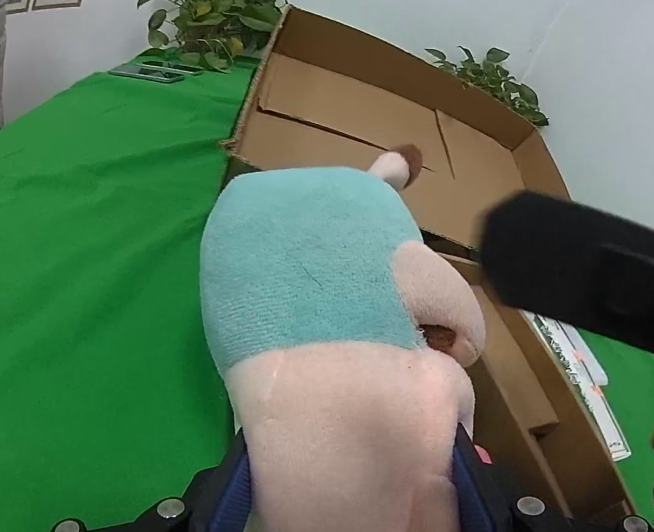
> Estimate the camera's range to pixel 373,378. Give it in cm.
10.3
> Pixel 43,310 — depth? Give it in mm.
212
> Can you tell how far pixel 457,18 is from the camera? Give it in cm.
110.7
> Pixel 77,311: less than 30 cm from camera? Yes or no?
yes
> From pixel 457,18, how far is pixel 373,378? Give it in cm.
145.5
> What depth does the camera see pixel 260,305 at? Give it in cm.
12.3
